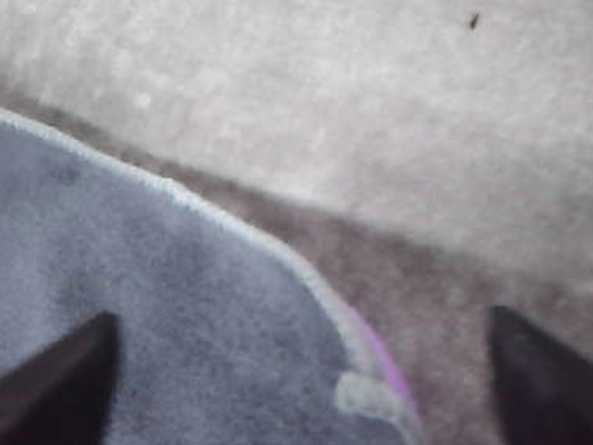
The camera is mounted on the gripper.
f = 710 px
**Question:** Less than 0.2 m from the camera: is that where the point at [504, 323] is?
**Answer:** Yes

**Question:** What is the distance between the camera and the point at [156, 436] (m)? Leave out the unit.
**Answer:** 0.19

**Question:** Of the cloth seen at [101, 260] and the point at [49, 60], which one is farther from the camera?
**Answer:** point at [49, 60]

